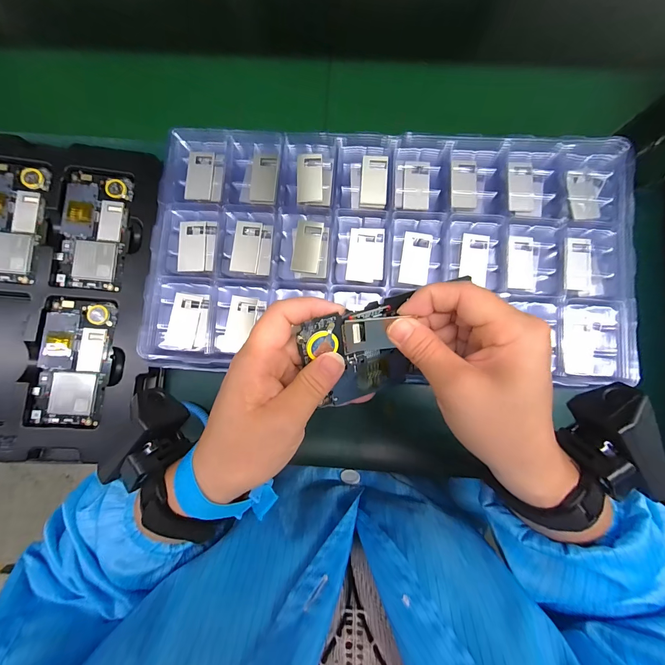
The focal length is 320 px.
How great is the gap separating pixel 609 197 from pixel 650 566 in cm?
26.8

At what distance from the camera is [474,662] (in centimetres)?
16.4

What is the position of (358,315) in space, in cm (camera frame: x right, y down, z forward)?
(1.6, -1.0, 19.7)

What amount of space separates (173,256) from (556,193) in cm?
32.9

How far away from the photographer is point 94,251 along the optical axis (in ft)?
1.135

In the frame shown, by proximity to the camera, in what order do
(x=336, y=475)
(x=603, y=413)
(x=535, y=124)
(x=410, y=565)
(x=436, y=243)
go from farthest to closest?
(x=535, y=124), (x=336, y=475), (x=436, y=243), (x=410, y=565), (x=603, y=413)

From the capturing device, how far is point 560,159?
0.893 feet

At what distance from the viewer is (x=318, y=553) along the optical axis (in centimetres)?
20.9

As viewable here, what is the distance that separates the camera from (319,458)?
13.83 inches

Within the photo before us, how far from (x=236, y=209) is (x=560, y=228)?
0.886ft

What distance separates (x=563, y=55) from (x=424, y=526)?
830 millimetres

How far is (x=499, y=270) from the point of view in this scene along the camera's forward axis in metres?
0.263

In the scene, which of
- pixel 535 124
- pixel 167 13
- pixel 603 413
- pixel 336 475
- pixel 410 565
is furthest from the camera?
pixel 167 13

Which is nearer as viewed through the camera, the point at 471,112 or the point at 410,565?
the point at 410,565

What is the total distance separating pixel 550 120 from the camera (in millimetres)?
494

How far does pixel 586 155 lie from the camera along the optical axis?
10.72 inches

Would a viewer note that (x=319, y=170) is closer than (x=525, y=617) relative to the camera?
No

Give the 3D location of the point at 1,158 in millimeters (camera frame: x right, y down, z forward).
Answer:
(-353, -186, 343)

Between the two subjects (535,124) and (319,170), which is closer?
(319,170)

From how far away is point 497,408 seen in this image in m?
0.156

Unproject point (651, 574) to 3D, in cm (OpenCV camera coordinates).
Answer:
(18.7, 14.2, 18.9)

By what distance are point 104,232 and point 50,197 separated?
0.216 ft

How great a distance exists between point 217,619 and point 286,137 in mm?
343
